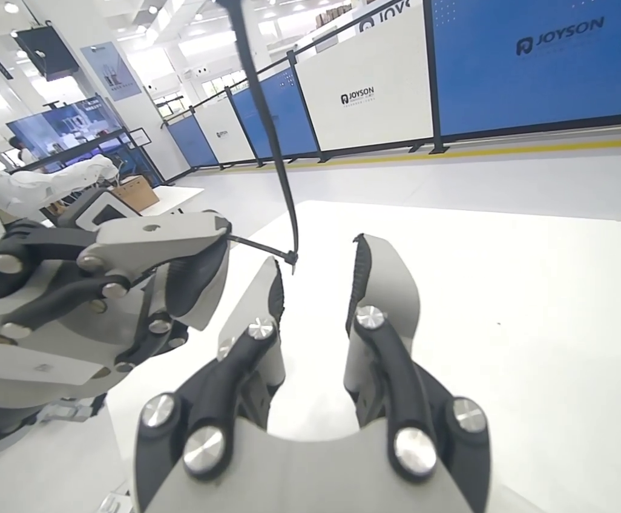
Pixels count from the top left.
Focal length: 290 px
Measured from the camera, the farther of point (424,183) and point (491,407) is point (424,183).
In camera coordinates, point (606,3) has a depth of 1.3 m.
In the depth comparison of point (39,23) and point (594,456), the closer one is point (594,456).
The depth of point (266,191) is 2.8 m.
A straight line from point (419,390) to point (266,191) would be 2.9 m long.
